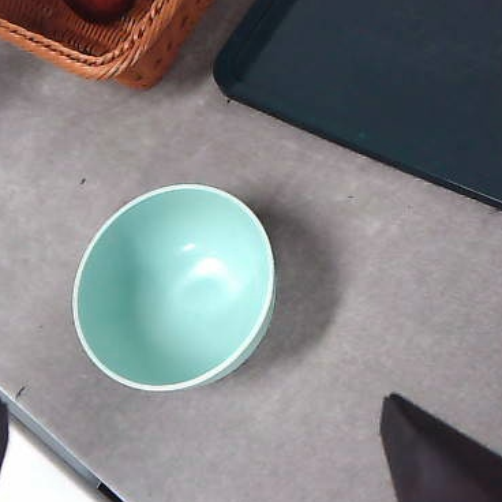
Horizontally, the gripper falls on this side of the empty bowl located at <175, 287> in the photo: right
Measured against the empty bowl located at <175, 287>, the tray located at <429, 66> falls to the right in the image.
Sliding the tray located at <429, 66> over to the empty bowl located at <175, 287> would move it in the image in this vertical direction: down.
